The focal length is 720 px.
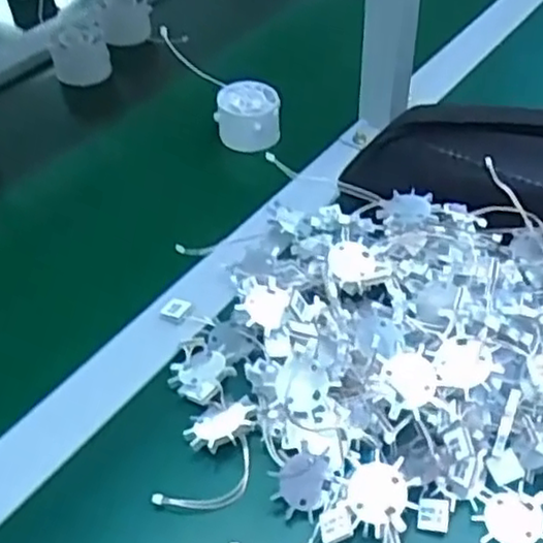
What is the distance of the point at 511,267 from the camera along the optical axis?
0.454 meters

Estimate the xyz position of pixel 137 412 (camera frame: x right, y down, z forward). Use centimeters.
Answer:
(-7.6, 8.1, 41.2)

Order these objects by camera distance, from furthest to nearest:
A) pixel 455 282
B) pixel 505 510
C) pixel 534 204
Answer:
pixel 534 204 > pixel 455 282 > pixel 505 510

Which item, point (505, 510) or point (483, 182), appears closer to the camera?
point (505, 510)

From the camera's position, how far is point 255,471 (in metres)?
0.388

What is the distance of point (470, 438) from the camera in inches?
14.18

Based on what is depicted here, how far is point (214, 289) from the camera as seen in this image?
1.551 ft

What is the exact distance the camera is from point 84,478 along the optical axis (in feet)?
1.237

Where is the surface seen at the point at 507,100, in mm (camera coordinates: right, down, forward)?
(243, -176, 736)

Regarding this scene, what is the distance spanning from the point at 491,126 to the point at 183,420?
0.285 m

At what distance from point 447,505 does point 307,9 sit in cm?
74.8

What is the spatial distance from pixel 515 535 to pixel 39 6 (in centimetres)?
69.8

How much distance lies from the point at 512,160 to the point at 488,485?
221mm

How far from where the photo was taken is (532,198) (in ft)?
1.532

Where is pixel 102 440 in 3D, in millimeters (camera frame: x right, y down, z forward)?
(-93, 93, 396)

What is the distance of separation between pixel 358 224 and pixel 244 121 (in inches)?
6.43

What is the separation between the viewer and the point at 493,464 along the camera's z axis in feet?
1.198

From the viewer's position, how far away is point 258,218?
1.678ft

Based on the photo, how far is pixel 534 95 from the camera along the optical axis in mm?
742

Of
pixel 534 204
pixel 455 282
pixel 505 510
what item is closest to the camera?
pixel 505 510

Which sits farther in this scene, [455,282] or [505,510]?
[455,282]

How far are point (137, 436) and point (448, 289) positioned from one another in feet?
0.646
